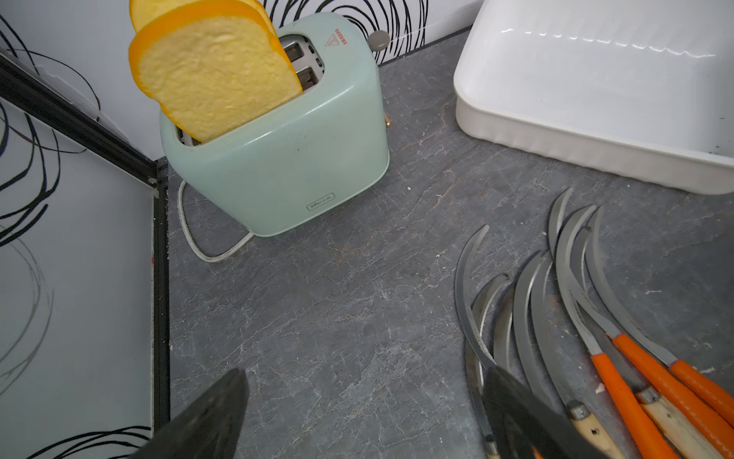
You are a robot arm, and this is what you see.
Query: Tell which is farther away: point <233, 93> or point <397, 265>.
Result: Point <397, 265>
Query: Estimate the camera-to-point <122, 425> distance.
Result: 32.8 centimeters
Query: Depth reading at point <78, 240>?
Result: 35.5 centimeters
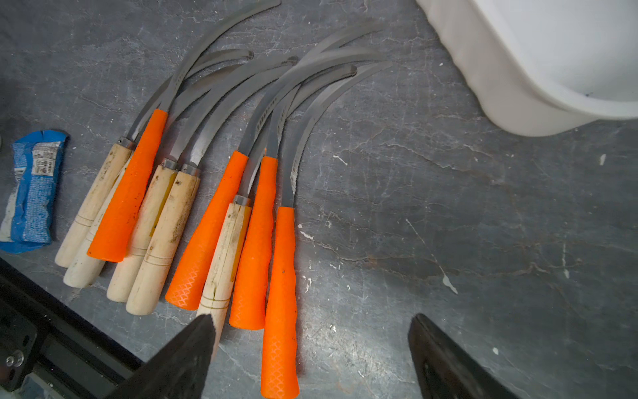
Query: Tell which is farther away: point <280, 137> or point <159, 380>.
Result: Point <280, 137>
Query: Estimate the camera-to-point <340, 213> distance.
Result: 20.7 centimeters
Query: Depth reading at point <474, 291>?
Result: 18.2 centimeters
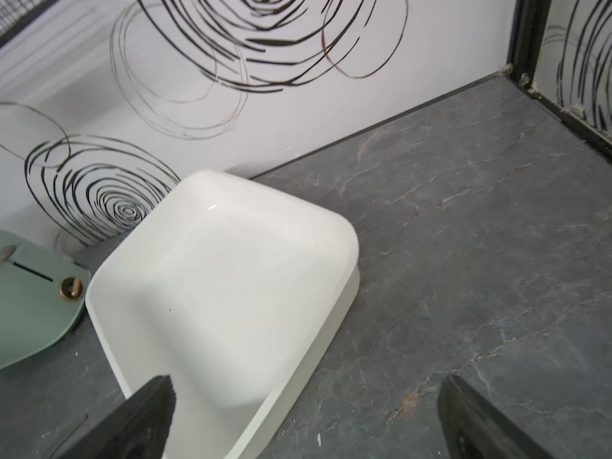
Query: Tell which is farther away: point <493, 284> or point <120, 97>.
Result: Point <120, 97>
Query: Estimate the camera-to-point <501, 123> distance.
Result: 36.0 centimeters
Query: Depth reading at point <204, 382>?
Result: 30.9 centimeters
